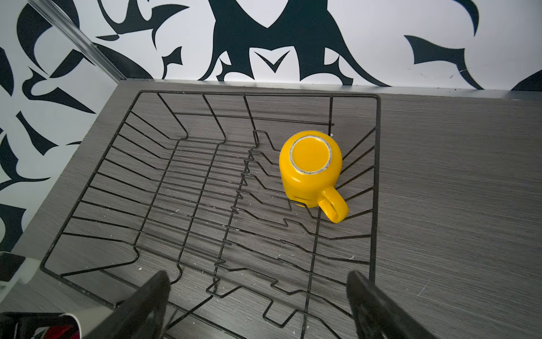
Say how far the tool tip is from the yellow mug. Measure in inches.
6.7 inches
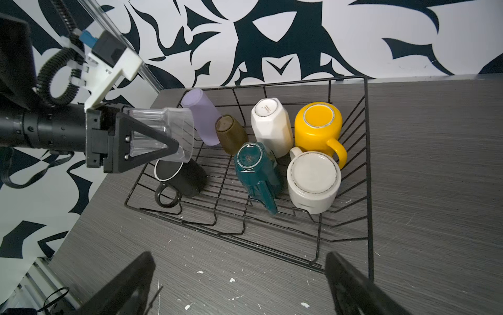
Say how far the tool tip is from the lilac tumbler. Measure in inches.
14.8 inches
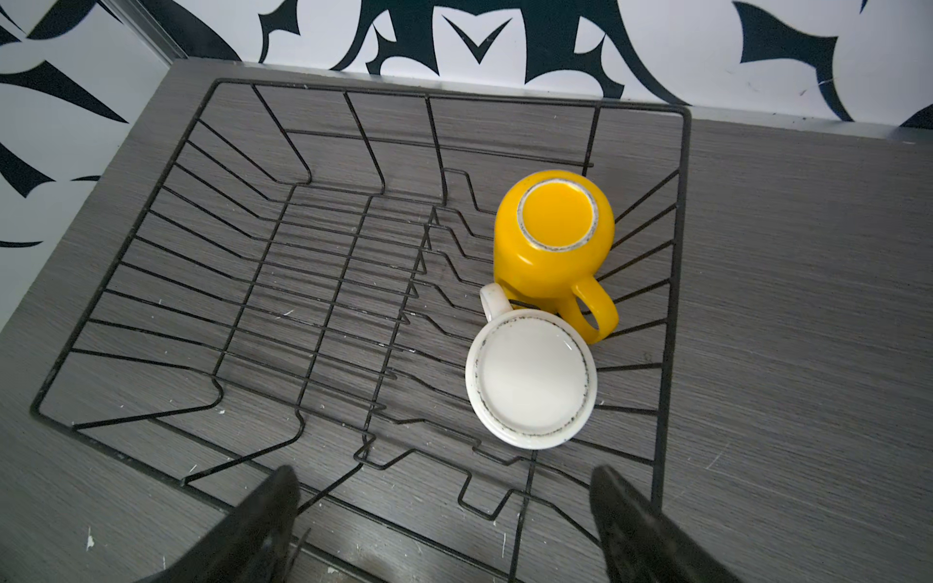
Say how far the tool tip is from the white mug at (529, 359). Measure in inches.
5.0 inches
